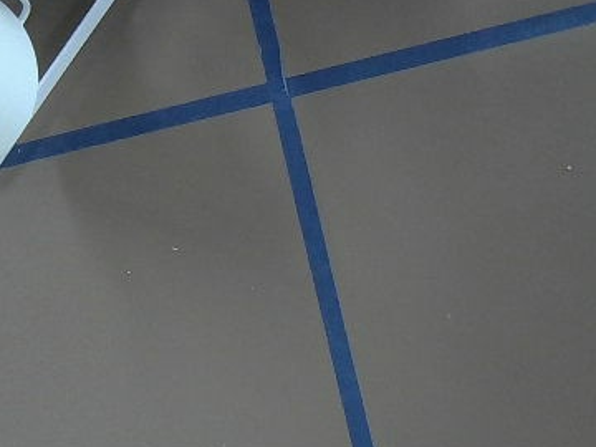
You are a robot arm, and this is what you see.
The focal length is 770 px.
how far is it pixel (427, 300) to pixel (252, 42)
(in centimeters)
15.3
how far is it pixel (441, 86) to pixel (557, 237)
(in centimeters)
9.2
how far is it pixel (317, 427) to pixel (151, 143)
(in centimeters)
16.3
